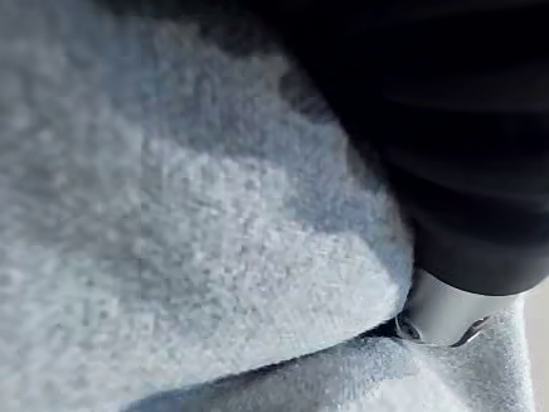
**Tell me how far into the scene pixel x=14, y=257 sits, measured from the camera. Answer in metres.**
I'd say 0.067 metres.

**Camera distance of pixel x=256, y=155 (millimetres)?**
Pixel x=256, y=155 sits about 80 millimetres away.

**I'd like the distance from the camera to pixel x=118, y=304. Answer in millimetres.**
75 millimetres.

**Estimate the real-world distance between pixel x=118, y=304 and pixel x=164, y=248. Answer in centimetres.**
approx 1.4 centimetres

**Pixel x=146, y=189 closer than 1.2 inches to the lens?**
No

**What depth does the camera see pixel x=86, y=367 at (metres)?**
I'd estimate 0.075 metres.

